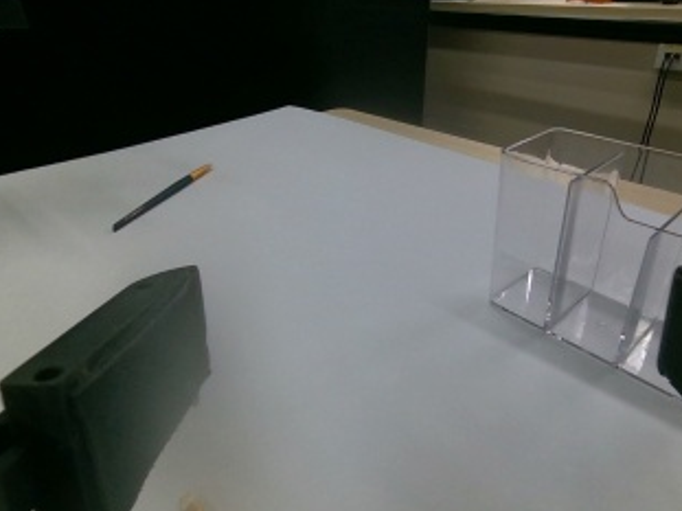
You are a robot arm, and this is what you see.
> From where this photo was taken, how far away is pixel x=281, y=84?
1098 millimetres
> Depth-wise, which is further back, pixel x=246, y=468 or pixel x=99, y=132?
pixel x=99, y=132
> how far pixel x=347, y=474 from pixel x=301, y=110
617 millimetres
> How far from the camera would you say pixel x=301, y=110 is?
734 millimetres
